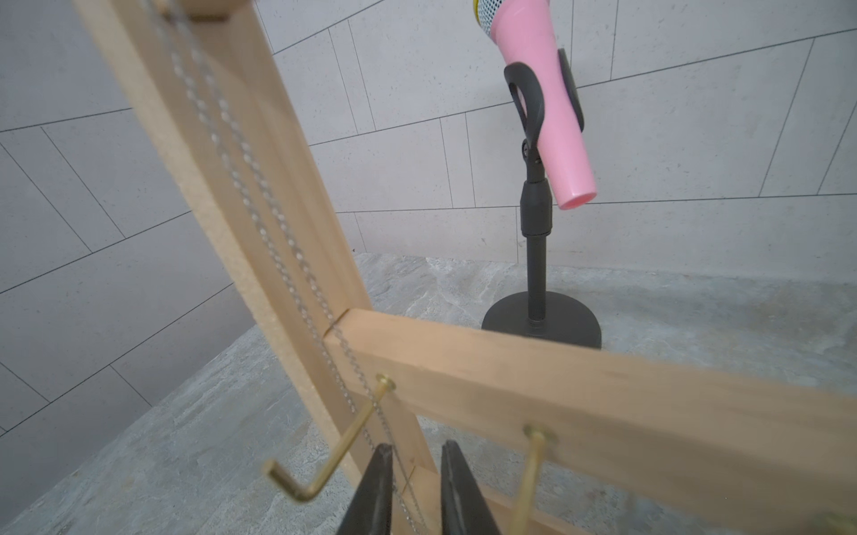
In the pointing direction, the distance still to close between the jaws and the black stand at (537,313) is 19.8 cm.
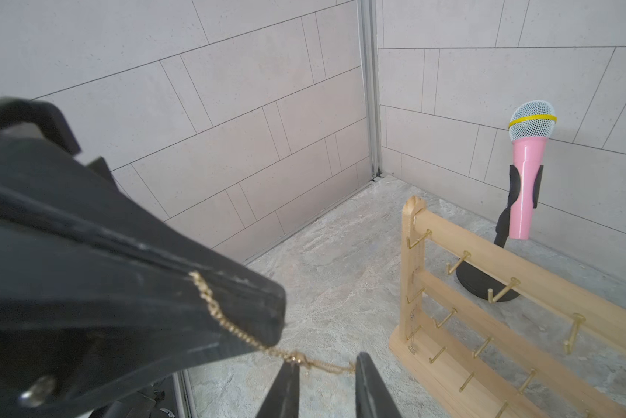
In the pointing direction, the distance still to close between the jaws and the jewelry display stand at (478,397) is 12.2 cm.
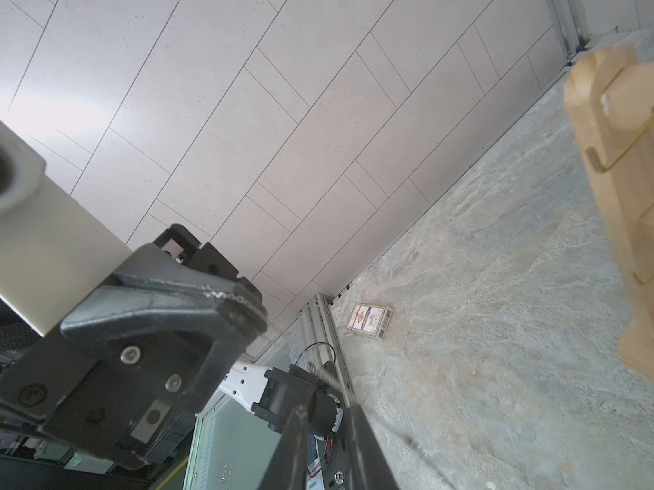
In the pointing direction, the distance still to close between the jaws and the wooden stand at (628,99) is 7.8 cm.
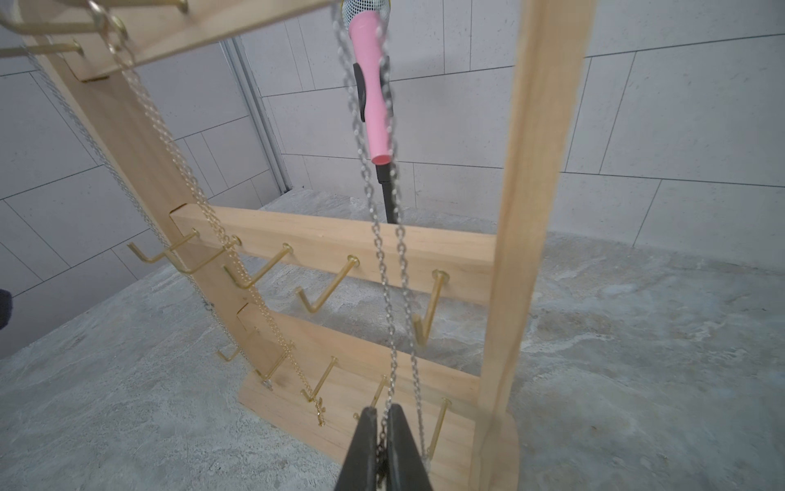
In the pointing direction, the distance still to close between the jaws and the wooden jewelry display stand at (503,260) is 0.9 cm.
